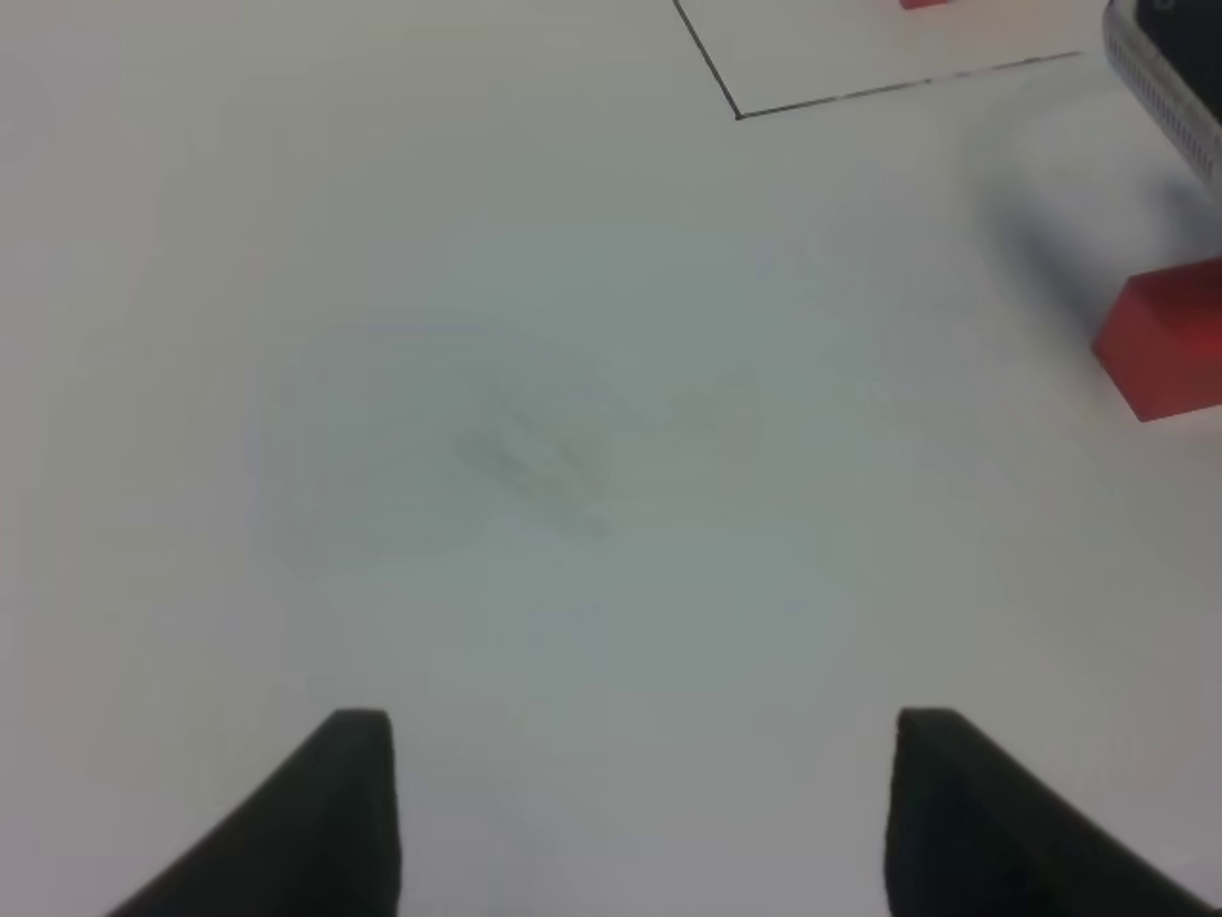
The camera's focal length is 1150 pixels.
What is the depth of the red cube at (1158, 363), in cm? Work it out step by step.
True size ≈ 5.4 cm
Endpoints: (1158, 272), (1158, 417)
Apparent size = 417 - 272 = 145 px
Distance = focal length · true size / apparent size = 1150 · 5.4 / 145 = 42.8 cm
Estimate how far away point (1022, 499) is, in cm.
41.8
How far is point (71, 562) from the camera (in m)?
0.391
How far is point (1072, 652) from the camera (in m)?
0.384
